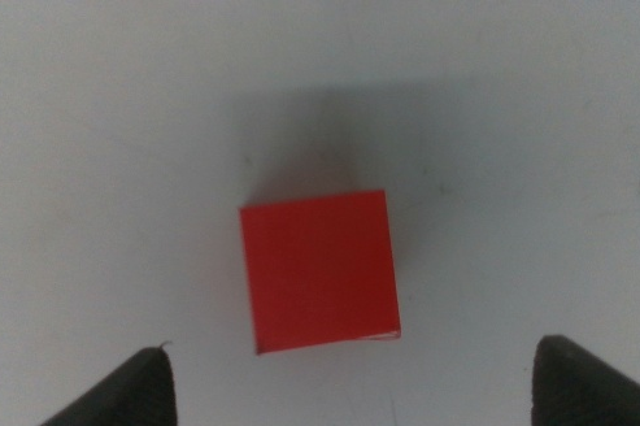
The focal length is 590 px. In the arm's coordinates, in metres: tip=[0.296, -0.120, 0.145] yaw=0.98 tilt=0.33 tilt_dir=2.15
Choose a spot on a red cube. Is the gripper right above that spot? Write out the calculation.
Red cube: at (320, 272)
Where the gripper would land: (321, 305)
Error right in the image ≈ 0.000 m
Error up in the image ≈ 0.011 m
Image right, in the arm's axes = (cos(yaw), sin(yaw)) = (cos(0.98), sin(0.98)) = (0.557, 0.830)
Image up, in the arm's axes = (-sin(yaw), cos(yaw)) = (-0.830, 0.557)
Move = error right × image right + error up × image up = 0.000 × (0.557, 0.830) + 0.011 × (-0.830, 0.557) = (-0.009, 0.006) m
Goal = tip + move = (0.296, -0.120) + (-0.009, 0.006) = (0.287, -0.114) m
Length of the move = √((-0.009)² + 0.006²) = 0.011 m
Lined up (within 0.02 m)? 0.011 < 0.02, so yes
